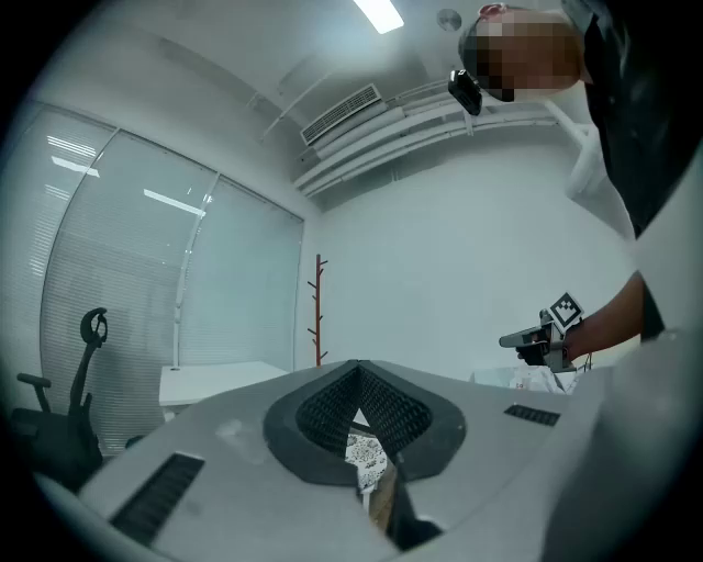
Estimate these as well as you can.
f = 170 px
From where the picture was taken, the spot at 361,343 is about 1504 mm away.
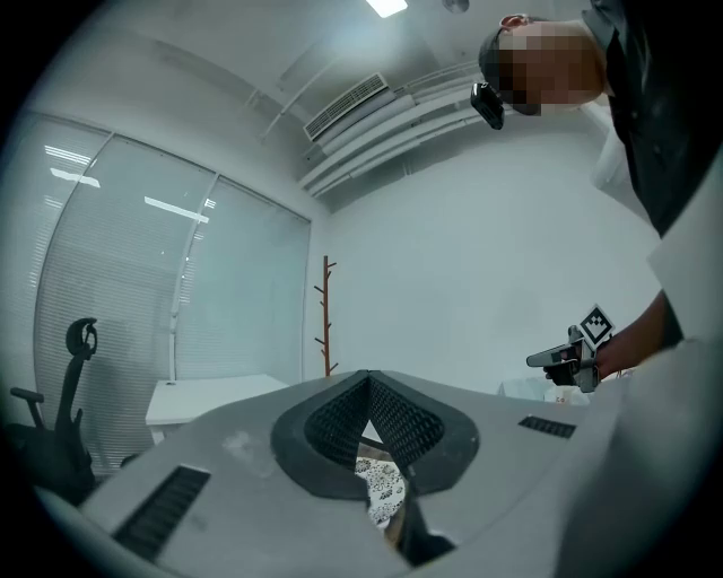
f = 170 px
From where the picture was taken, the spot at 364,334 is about 1498 mm away.
